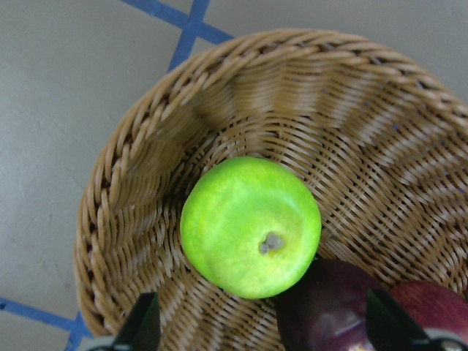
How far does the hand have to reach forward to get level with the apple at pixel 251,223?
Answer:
2.3 centimetres
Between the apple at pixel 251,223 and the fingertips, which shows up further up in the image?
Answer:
the apple at pixel 251,223
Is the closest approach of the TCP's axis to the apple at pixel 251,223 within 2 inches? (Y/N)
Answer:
Y
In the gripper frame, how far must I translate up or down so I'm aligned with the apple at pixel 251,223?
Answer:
up: 3.0 centimetres
